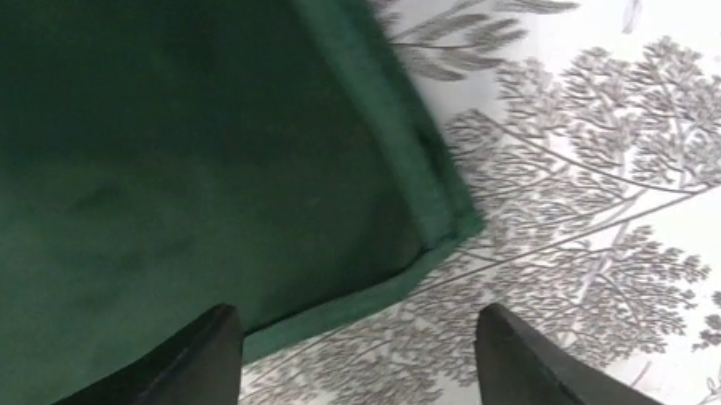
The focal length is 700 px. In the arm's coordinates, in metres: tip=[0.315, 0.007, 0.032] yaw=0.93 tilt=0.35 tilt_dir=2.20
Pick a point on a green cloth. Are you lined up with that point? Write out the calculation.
Green cloth: pixel (55, 126)
Spot straight below the gripper: (347, 255)
Gap right in the image ~ -0.061 m
Gap up in the image ~ 0.038 m
Image right, in the arm's axes = (cos(yaw), sin(yaw)) = (cos(0.93), sin(0.93)) = (0.598, 0.802)
Image up, in the arm's axes = (-sin(yaw), cos(yaw)) = (-0.802, 0.598)
Move = gap right * image right + gap up * image up = -0.061 * (0.598, 0.802) + 0.038 * (-0.802, 0.598) = (-0.067, -0.026) m
Goal = tip + move = (0.315, 0.007) + (-0.067, -0.026) = (0.248, -0.019) m
Length of the move = sqrt((-0.067)**2 + (-0.026)**2) = 0.072 m
Lined up (within 0.02 m)? 0.072 >= 0.02, so no
